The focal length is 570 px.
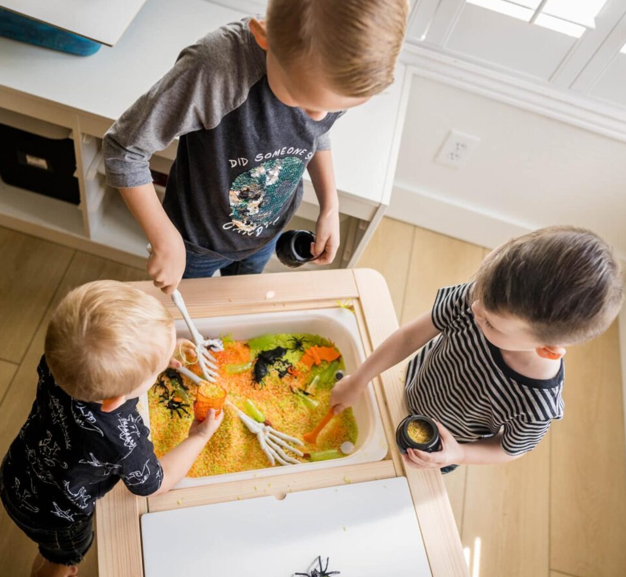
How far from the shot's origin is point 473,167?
68.0 inches

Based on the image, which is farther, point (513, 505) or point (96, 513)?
point (513, 505)

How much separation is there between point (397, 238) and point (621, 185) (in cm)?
68

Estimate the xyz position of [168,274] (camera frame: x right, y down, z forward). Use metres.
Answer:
(-0.22, -0.02, 0.87)

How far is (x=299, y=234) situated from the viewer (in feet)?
3.37

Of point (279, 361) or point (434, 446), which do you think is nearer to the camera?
point (434, 446)

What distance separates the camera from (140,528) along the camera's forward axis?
0.80m

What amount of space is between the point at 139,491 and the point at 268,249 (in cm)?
57

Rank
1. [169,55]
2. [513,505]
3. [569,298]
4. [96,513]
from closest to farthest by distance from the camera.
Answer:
[569,298] → [96,513] → [169,55] → [513,505]

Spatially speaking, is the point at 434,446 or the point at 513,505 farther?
the point at 513,505

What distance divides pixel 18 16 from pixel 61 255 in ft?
2.24

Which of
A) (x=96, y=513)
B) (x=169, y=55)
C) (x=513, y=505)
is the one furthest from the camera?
(x=513, y=505)

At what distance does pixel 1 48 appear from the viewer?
1240 millimetres

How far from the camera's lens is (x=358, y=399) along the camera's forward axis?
100cm

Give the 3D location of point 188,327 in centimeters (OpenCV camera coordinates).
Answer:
(-21, 7, 98)

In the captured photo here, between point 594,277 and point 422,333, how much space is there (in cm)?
33

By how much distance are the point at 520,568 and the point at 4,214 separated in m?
1.68

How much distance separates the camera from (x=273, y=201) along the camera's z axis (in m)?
0.98

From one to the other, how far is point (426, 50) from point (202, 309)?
3.01 feet

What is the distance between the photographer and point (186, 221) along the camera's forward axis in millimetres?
992

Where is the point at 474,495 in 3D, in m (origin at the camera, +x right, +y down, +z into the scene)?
(0.44, 0.56, 1.55)

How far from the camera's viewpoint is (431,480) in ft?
2.98

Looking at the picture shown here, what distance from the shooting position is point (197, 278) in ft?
3.66
